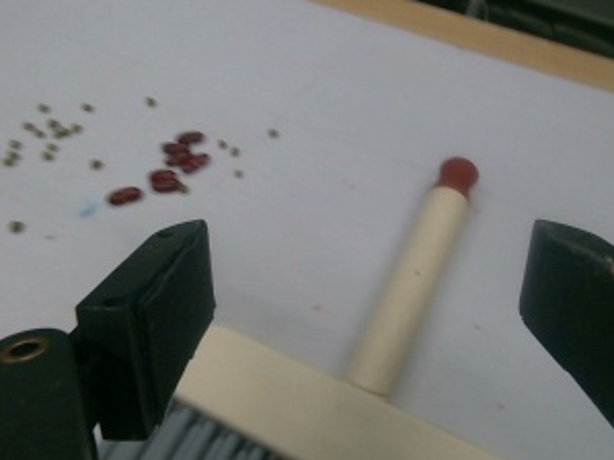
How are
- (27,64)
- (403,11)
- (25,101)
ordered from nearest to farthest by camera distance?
(25,101)
(27,64)
(403,11)

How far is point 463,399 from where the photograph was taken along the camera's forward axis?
0.18 meters

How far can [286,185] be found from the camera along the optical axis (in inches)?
9.95

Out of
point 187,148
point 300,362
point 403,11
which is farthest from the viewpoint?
point 403,11

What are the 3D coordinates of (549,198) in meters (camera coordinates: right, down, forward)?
(0.142, -0.019, 0.253)

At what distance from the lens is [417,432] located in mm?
161

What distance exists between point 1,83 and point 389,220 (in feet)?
0.88

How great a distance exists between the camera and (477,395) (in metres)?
0.18

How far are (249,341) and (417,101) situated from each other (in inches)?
8.17

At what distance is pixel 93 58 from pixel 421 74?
0.775 feet

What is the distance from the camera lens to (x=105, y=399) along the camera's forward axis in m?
0.07

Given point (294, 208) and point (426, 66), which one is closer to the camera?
point (294, 208)

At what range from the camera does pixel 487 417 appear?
17.6 centimetres

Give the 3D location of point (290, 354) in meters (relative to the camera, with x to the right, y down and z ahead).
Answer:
(-0.007, 0.053, 0.191)

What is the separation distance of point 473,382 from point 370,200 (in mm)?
109

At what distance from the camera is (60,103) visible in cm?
29.2

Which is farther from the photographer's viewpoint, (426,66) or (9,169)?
(426,66)

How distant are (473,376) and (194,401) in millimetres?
115

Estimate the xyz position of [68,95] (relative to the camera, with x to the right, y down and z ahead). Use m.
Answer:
(-0.154, -0.087, 0.298)

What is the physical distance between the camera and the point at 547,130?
0.958 ft

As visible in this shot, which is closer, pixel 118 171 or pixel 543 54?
pixel 118 171

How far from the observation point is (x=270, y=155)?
0.880 ft

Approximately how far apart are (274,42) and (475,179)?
0.634 feet
